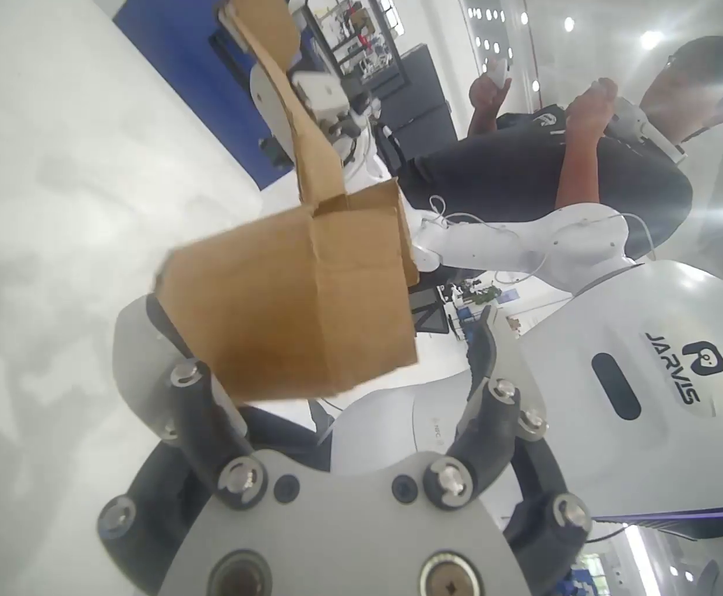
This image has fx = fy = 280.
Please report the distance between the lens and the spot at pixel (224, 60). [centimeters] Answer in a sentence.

Along the camera's viewing axis, the spot at pixel (224, 60) is 46.0 cm out.

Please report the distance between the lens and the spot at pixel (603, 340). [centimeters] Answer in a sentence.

Along the camera's viewing axis, the spot at pixel (603, 340) is 30.5 cm out.

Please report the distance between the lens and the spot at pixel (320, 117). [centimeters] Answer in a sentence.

Along the camera's viewing axis, the spot at pixel (320, 117) is 15.2 cm out.

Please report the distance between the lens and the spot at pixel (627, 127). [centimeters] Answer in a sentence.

Along the camera's viewing axis, the spot at pixel (627, 127) is 69.4 cm out.

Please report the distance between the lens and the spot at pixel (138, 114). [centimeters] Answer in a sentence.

Along the camera's viewing axis, the spot at pixel (138, 114) is 37.5 cm out.

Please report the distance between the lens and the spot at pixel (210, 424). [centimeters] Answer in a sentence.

Along the camera's viewing axis, the spot at pixel (210, 424) is 6.6 cm out.

